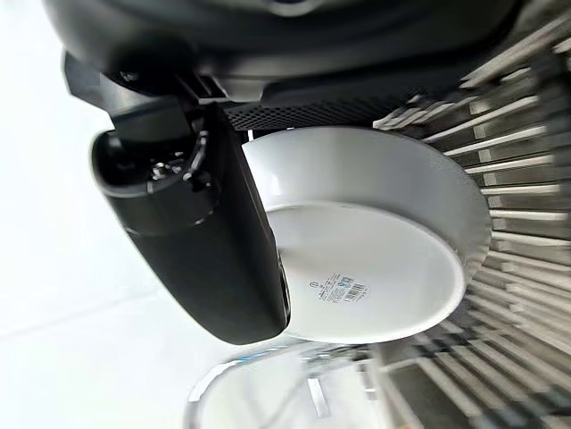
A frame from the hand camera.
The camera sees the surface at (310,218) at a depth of 13.0 cm.
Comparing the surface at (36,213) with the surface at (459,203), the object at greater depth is the surface at (36,213).
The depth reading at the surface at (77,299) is 47.8 cm.
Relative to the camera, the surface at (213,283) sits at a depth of 6.6 cm.
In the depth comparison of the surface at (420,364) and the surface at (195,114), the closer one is the surface at (195,114).
